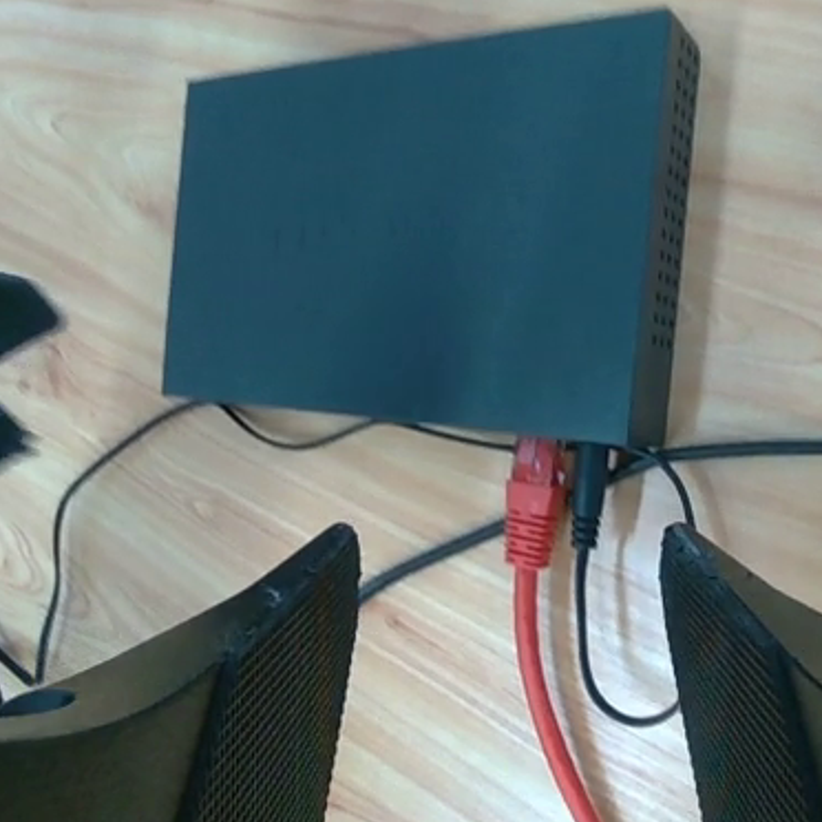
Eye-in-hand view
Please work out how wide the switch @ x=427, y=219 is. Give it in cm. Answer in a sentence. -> The physical width of the switch @ x=427, y=219 comes out to 9.8 centimetres.
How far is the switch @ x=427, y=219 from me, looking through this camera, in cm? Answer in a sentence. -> In camera coordinates, the switch @ x=427, y=219 has a depth of 22.0 centimetres.
